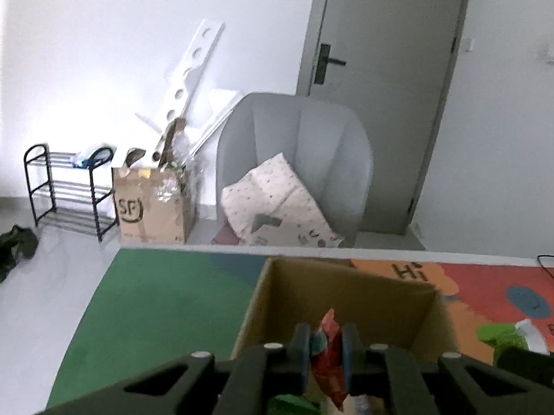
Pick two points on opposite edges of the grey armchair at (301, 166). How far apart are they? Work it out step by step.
Real size: about 45.8 cm
Endpoints: (217, 151), (370, 179)
Apparent size = sqrt((370 - 217)^2 + (179 - 151)^2) = 156 px
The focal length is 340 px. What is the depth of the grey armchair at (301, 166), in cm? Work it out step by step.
Depth = focal length * real size / apparent size = 340 * 45.8 / 156 = 99.8 cm
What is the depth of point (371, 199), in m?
2.103
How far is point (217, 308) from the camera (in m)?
0.362
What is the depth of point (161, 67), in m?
1.424
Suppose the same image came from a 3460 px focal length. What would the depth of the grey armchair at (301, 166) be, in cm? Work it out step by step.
Depth = focal length * real size / apparent size = 3460 * 45.8 / 156 = 1015.8 cm
